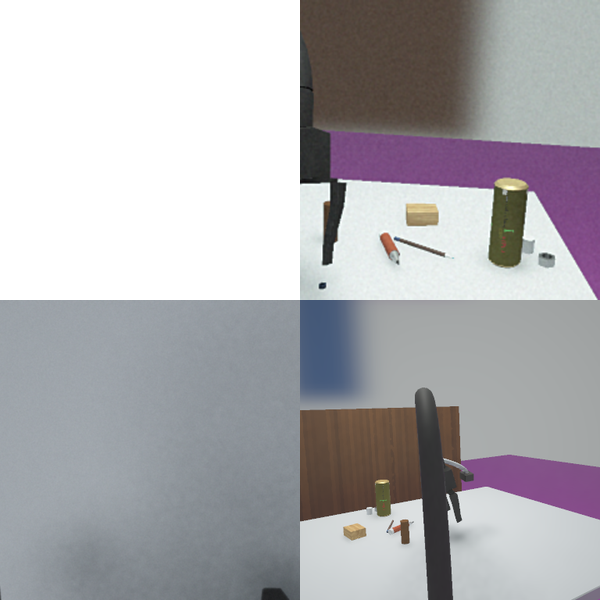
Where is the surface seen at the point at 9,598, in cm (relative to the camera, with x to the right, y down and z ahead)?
(-6.6, 7.0, 16.4)

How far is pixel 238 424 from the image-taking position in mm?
160

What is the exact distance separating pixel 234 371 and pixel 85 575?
11.4 cm

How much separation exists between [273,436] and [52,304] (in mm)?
121

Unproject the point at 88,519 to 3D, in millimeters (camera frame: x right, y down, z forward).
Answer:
(-28, 32, 163)

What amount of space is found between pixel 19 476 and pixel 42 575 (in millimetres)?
48

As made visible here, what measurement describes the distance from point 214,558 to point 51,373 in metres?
0.114

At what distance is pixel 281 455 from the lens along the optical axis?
157mm

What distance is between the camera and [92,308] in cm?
16.8

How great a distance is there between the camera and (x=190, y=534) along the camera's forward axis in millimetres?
159

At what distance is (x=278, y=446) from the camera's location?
0.518ft

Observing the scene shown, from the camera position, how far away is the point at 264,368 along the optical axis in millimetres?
160

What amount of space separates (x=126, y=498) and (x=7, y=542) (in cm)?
6.1

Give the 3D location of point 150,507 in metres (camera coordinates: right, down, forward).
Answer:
(0.000, 0.026, 0.161)

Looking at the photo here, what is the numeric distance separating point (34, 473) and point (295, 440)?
119mm

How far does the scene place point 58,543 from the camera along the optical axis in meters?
0.163

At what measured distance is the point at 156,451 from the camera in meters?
0.162

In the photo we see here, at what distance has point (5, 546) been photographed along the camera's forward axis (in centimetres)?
16.5
